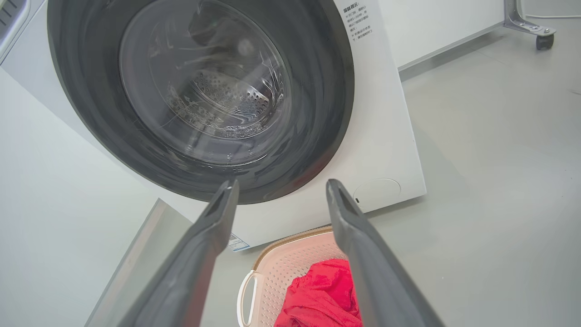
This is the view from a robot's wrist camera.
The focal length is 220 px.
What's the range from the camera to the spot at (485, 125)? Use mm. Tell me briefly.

From where the picture was taken, the spot at (485, 125) is about 640 mm away.

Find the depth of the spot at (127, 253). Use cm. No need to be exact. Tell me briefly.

The camera sees the spot at (127, 253) at a depth of 105 cm.

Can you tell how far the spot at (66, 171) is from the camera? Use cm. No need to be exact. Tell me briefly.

The depth of the spot at (66, 171) is 91 cm.

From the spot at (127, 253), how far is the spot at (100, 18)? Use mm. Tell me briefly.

Between the spot at (127, 253) and the spot at (100, 18), the distance is 1066 mm.

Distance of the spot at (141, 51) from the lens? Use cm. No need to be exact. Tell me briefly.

The spot at (141, 51) sits 36 cm from the camera.

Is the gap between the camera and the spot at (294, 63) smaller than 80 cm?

yep

